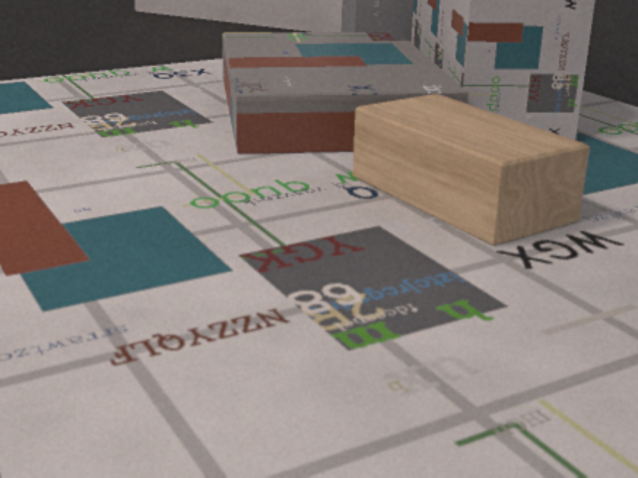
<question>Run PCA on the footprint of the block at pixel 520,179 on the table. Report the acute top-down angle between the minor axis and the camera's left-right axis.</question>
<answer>About 35°</answer>
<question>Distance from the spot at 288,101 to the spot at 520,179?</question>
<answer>About 100 millimeters</answer>
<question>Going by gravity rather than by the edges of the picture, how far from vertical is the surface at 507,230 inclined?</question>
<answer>About 0°</answer>
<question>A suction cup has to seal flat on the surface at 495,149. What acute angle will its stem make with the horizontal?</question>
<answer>About 90°</answer>
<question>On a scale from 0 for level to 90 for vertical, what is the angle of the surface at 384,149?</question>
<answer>About 90°</answer>
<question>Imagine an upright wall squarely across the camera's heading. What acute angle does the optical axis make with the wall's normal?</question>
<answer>About 24°</answer>
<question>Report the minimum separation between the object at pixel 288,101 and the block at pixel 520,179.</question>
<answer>About 11 millimeters</answer>
